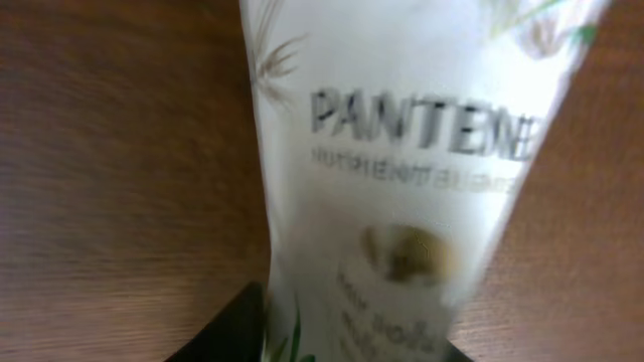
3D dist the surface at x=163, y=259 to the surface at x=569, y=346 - 191 millimeters
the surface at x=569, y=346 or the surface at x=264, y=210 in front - the surface at x=264, y=210
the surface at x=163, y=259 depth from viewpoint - 93 millimeters
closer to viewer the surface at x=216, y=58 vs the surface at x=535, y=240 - the surface at x=216, y=58
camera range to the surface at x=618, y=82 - 115 millimeters
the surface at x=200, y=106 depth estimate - 82 millimeters
